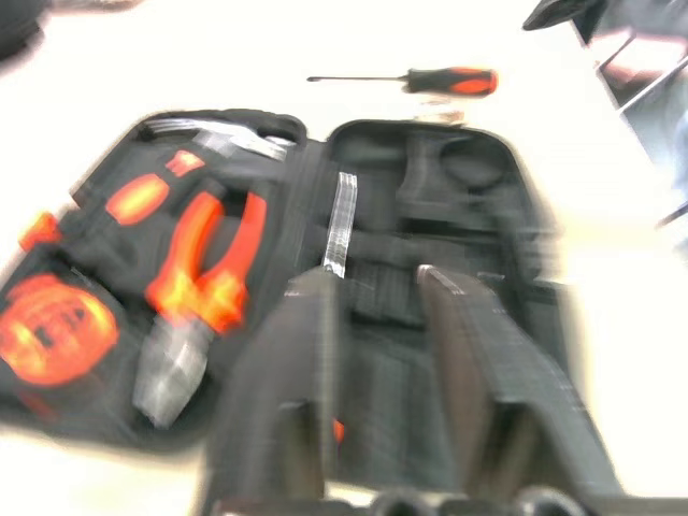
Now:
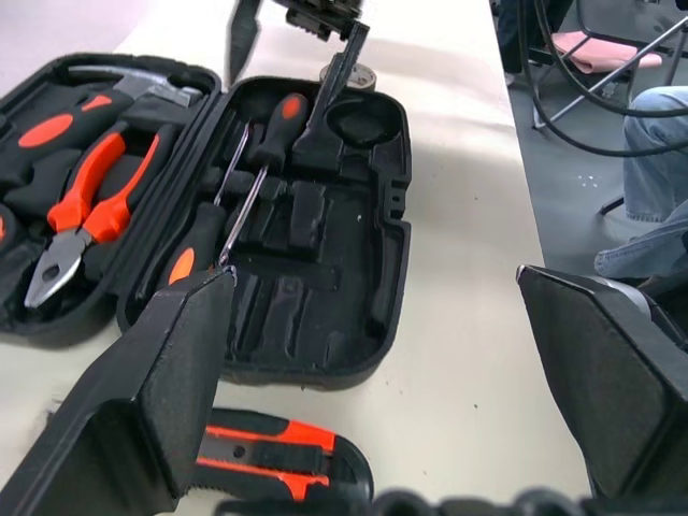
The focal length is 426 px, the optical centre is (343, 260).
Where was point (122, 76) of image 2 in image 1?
[207, 132]
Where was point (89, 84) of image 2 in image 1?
[173, 142]
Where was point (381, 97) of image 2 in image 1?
[481, 133]
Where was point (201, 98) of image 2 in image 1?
[292, 149]
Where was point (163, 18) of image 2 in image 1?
[233, 66]
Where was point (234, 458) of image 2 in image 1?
out of view
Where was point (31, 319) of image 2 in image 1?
[153, 429]
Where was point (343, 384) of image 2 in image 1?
hidden
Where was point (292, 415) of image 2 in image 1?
out of view
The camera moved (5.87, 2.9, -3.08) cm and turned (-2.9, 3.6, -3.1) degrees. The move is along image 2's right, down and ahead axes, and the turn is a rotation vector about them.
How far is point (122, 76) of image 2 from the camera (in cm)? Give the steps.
Same point in image 1: (207, 132)
Lens distortion: small
Corrected for the turn = (207, 132) rotated by (2.9, -3.6, 3.1) degrees = (182, 97)
Parallax in x = 182 - 122 = 60 px
Pixels from centre = 182 - 343 = -161 px
Depth = (focal length * move right - pixels from centre * move ahead) / parallax = (426 * 5.87 - (-161) * (-3.08)) / 60 = (2500.62 - 495.88) / 60 = 2004.74 / 60 = 33.4 cm
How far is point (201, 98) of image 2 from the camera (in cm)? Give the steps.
Same point in image 1: (292, 149)
Lens distortion: small
Corrected for the turn = (292, 149) rotated by (2.9, -3.6, 3.1) degrees = (270, 121)
Parallax in x = 270 - 201 = 69 px
Pixels from centre = 270 - 343 = -73 px
Depth = (focal length * move right - pixels from centre * move ahead) / parallax = (426 * 5.87 - (-73) * (-3.08)) / 69 = (2500.62 - 224.84) / 69 = 2275.78 / 69 = 33.0 cm
